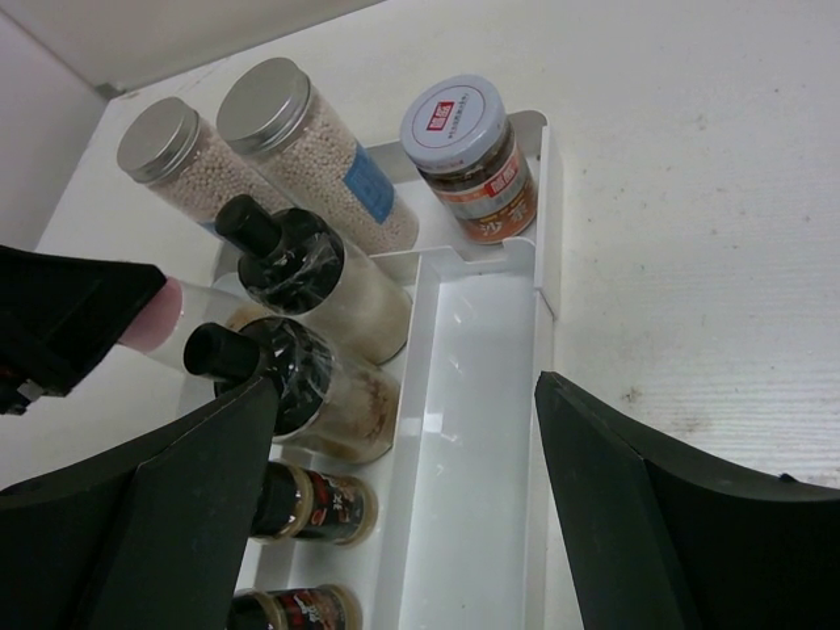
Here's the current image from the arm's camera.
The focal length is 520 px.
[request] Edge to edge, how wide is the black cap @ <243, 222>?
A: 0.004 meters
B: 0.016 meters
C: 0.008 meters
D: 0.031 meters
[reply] D
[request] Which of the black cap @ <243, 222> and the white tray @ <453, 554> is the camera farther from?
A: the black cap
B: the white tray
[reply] B
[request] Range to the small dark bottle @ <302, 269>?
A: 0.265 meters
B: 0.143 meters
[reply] A
